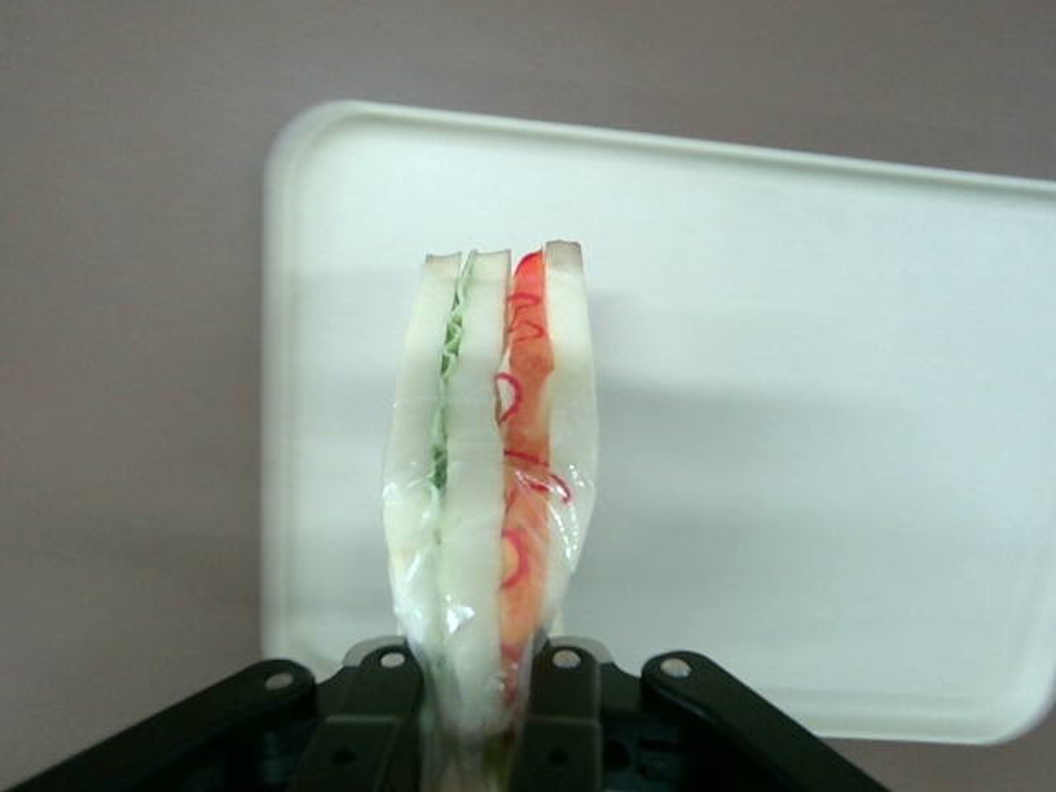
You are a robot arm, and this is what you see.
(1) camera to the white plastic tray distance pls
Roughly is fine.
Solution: 283 millimetres
